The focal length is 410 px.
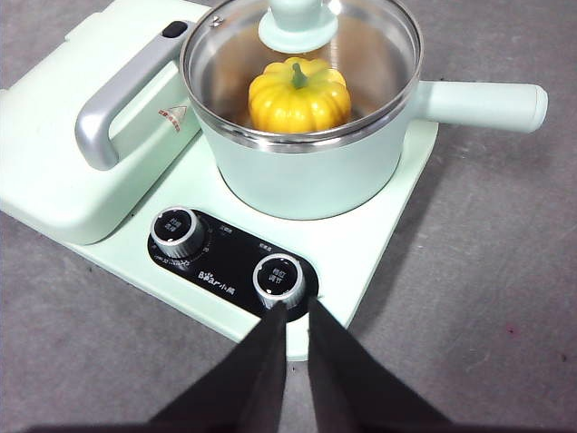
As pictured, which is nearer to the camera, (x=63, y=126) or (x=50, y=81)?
(x=63, y=126)

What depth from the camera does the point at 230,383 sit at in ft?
0.255

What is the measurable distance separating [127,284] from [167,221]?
98mm

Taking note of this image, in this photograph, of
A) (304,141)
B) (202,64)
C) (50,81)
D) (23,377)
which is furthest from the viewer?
(50,81)

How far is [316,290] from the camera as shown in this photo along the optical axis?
275 mm

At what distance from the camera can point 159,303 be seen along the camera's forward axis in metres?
0.342

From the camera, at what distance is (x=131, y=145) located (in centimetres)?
31.0

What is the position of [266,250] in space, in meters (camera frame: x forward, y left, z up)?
(0.291, 0.016, -0.024)

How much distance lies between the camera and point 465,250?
0.338 meters

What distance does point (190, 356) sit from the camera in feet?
1.040

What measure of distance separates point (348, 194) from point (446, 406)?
0.526 feet

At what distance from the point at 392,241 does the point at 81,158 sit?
25.5cm

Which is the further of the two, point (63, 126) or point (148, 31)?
point (148, 31)

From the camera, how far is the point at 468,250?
337 mm

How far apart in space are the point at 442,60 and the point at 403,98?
0.260 meters

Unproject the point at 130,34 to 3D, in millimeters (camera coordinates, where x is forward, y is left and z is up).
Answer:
(385, 147, 169)

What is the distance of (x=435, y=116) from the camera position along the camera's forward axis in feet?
0.917

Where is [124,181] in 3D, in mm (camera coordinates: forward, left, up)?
(305, 121, 26)

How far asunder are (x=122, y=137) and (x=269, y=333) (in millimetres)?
255

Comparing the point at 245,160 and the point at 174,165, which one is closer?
the point at 245,160

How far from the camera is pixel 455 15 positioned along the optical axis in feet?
1.615

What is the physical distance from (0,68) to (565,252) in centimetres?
66.6

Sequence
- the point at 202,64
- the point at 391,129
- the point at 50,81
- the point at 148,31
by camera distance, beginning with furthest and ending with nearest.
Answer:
the point at 148,31, the point at 50,81, the point at 202,64, the point at 391,129
